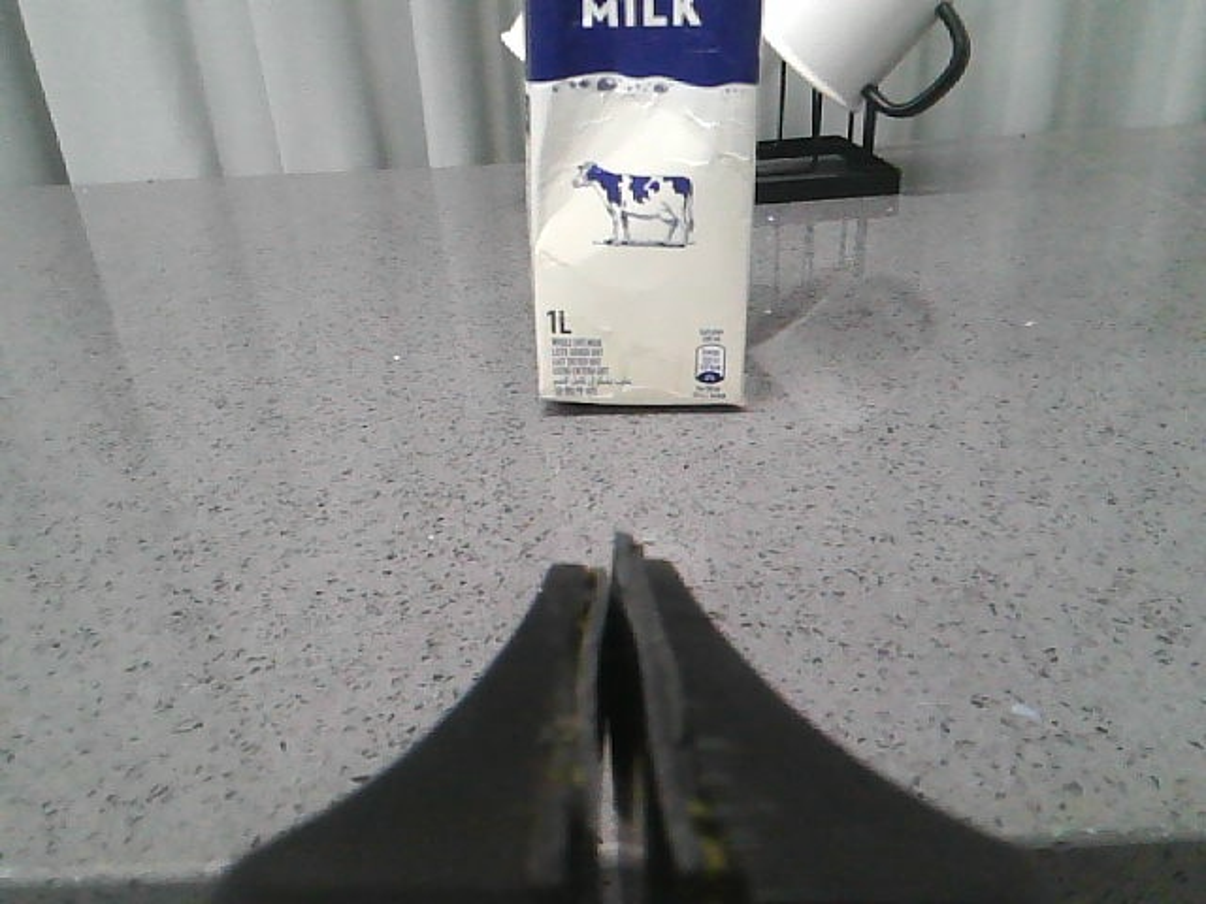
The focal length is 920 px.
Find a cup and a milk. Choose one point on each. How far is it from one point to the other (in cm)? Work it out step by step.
Cup: pixel (843, 46), depth ≈ 52.6 cm
Milk: pixel (643, 85), depth ≈ 28.5 cm
Difference across the image ≈ 16.3 cm
Depth difference = 52.6 - 28.5 = 24.1 cm
Total distance = √(difference across the image² + depth difference²) = √(16.3² + 24.1²) = 29.1 cm
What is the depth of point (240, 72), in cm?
72.8
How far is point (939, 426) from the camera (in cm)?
31.7
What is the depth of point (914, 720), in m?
0.198
